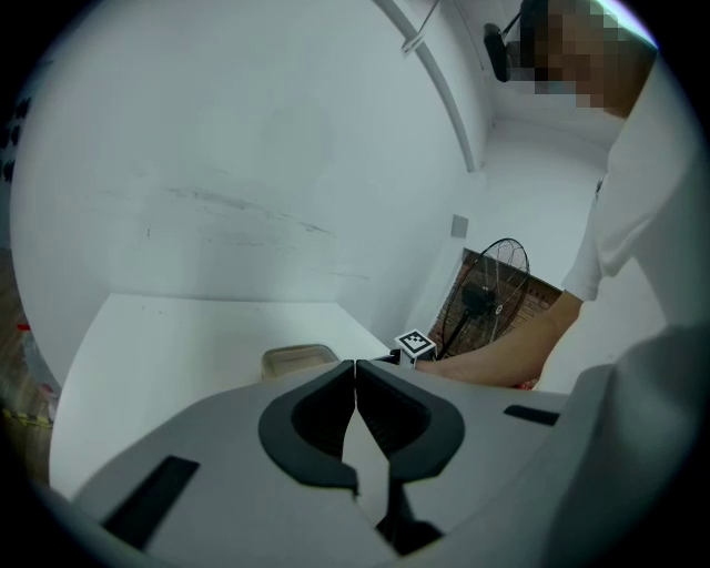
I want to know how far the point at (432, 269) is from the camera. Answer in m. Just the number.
1.44
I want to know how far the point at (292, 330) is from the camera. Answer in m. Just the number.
0.46
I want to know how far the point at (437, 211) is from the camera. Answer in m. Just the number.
1.08
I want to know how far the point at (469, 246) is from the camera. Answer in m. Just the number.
1.41
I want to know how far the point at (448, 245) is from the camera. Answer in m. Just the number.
1.49
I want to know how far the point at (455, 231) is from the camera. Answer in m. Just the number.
1.40
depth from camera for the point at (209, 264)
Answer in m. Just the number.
0.37
